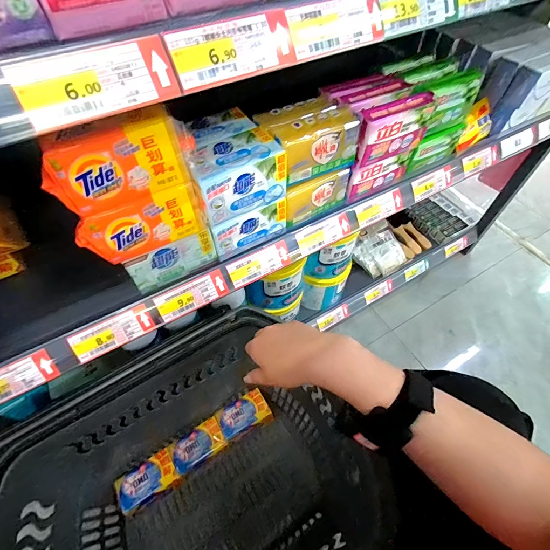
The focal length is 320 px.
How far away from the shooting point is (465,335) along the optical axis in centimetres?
89.2

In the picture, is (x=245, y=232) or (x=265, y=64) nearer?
(x=265, y=64)

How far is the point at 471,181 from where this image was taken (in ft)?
4.142

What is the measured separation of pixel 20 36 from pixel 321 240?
1.261 feet

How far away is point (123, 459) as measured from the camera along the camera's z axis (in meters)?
0.611

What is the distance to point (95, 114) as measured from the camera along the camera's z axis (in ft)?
0.681

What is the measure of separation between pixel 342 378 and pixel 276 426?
0.497 m

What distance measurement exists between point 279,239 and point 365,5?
0.270 meters

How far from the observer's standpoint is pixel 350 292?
0.819 metres

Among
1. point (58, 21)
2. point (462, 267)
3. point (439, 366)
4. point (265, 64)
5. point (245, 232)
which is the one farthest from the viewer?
point (462, 267)

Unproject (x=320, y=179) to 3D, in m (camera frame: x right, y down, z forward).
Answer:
(0.062, -0.129, 0.430)

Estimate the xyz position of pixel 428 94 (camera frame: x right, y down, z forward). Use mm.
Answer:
(203, -238, 419)

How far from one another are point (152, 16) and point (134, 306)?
0.301 m

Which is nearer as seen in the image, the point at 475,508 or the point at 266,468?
the point at 475,508

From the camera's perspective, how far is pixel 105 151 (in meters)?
0.272

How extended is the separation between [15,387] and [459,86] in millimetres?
683

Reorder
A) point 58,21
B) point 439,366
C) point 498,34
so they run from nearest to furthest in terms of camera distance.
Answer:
point 58,21
point 498,34
point 439,366

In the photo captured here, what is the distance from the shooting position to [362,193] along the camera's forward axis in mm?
497

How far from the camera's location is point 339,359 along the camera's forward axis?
0.288 metres

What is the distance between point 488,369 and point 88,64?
3.327 feet

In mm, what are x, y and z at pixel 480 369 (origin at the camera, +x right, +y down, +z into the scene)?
(543, 249, 840)

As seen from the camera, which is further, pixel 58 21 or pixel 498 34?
pixel 498 34

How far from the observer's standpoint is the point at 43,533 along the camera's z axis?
42.8cm
